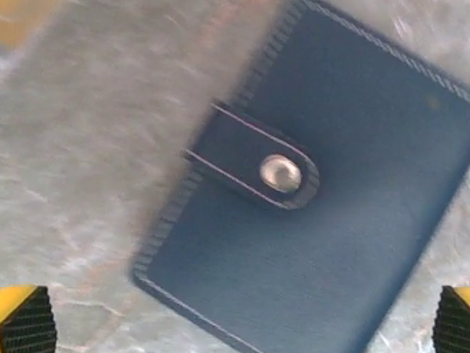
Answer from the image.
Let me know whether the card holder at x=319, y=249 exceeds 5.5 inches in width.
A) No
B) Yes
A
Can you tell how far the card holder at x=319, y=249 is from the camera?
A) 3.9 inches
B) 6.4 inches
B
